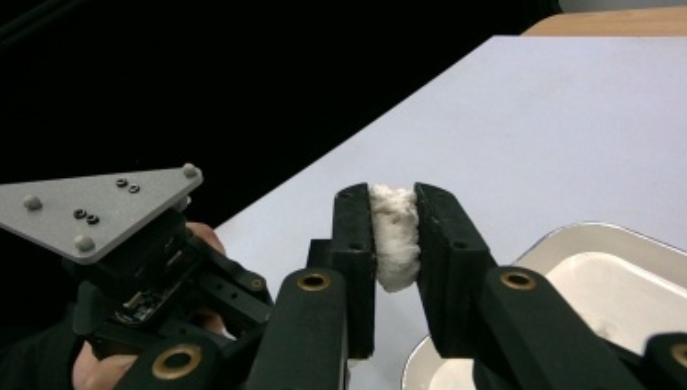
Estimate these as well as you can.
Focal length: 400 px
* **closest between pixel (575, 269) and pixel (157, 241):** pixel (157, 241)
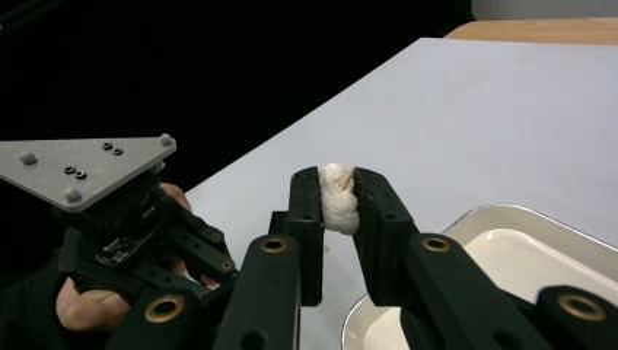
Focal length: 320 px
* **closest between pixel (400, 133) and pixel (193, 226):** pixel (193, 226)
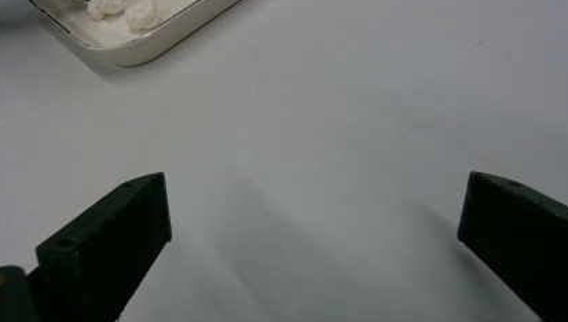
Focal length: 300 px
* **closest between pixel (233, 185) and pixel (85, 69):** pixel (233, 185)
